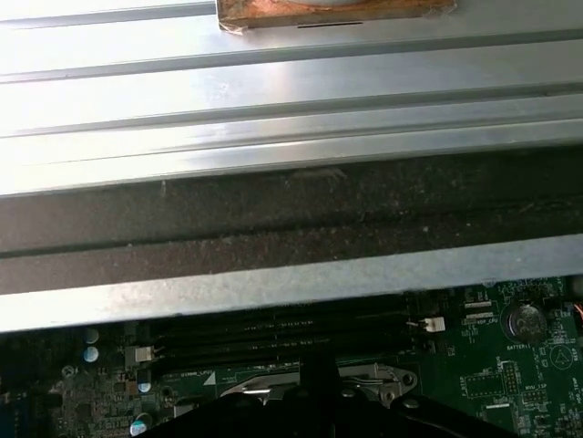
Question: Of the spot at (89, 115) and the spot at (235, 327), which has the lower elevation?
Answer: the spot at (89, 115)

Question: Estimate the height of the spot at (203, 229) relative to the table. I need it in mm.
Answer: 171 mm

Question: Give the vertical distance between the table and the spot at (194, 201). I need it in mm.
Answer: 171 mm

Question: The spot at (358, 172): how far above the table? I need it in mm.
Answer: 171 mm

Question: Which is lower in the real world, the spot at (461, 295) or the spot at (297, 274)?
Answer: the spot at (461, 295)

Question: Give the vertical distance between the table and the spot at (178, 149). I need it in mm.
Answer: 0 mm

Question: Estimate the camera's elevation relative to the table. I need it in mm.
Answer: 220 mm

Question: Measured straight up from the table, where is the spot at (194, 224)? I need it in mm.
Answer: 171 mm

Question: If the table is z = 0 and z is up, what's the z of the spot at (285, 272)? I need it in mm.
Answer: 170 mm

